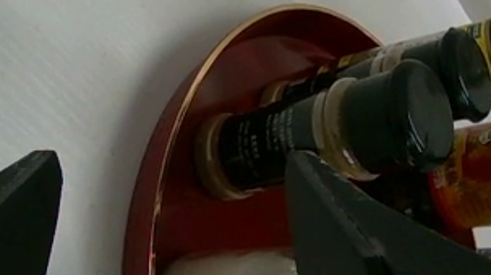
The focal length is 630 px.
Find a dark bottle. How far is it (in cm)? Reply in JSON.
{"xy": [384, 122], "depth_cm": 22.0}
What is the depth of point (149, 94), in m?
0.28
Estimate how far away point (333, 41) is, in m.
0.38
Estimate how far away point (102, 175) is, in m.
0.25
